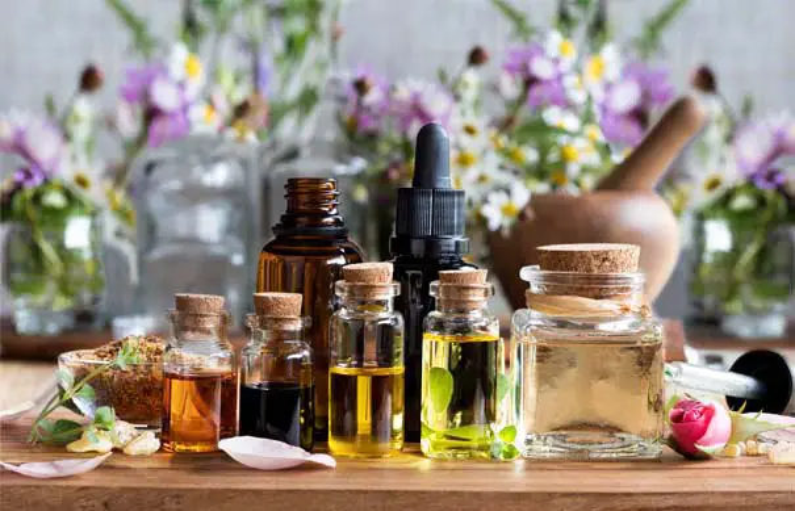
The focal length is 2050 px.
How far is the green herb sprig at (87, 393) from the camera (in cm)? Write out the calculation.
Edges: (29, 440), (135, 347)
True size ≈ 4.4 cm
Apparent size = sqrt((135 - 29)^2 + (440 - 347)^2) = 141 px
Depth = focal length * true size / apparent size = 2050 * 4.4 / 141 = 64.0 cm
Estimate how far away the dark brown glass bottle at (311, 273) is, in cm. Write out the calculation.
Edges: (294, 177), (326, 440)
True size ≈ 8.2 cm
Apparent size = sqrt((326 - 294)^2 + (440 - 177)^2) = 265 px
Depth = focal length * true size / apparent size = 2050 * 8.2 / 265 = 63.4 cm
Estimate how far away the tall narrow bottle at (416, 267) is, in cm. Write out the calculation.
Edges: (436, 124), (412, 444)
True size ≈ 9.9 cm
Apparent size = sqrt((436 - 412)^2 + (444 - 124)^2) = 321 px
Depth = focal length * true size / apparent size = 2050 * 9.9 / 321 = 63.2 cm
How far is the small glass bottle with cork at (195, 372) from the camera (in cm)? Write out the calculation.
Edges: (199, 293), (199, 452)
True size ≈ 4.8 cm
Apparent size = 452 - 293 = 159 px
Depth = focal length * true size / apparent size = 2050 * 4.8 / 159 = 61.9 cm
